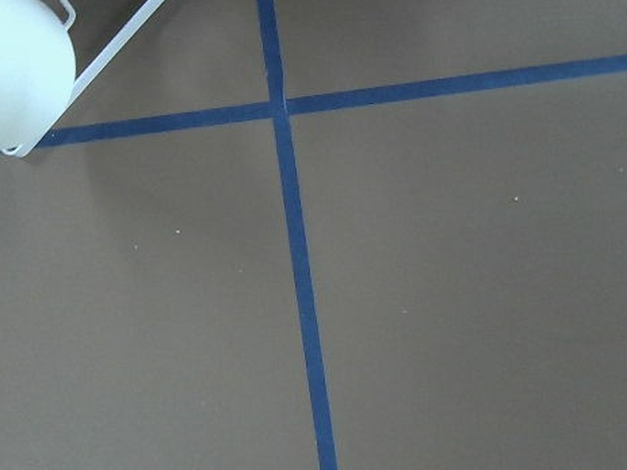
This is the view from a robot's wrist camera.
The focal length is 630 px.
[request] Camera-to-surface at (x=402, y=390) range?
[reply] 14.5 in
[request] Please tell me the depth of the surface at (x=23, y=305) as seen from the camera.
[reply] 14.1 in
[request] From this vantage point, how far off is the surface at (x=465, y=388)?
[reply] 14.6 in
[request] Would you say the surface at (x=192, y=271) sits under 30 in away from the camera?
[reply] yes
[request] Is it more than 30 in from the camera to the surface at (x=528, y=293)?
[reply] no
[request] camera to the surface at (x=18, y=91) distance pls
[reply] 9.3 in
[request] How far would I have to move to get from the surface at (x=192, y=271) to the surface at (x=402, y=390) in a straight line?
[reply] 5.4 in
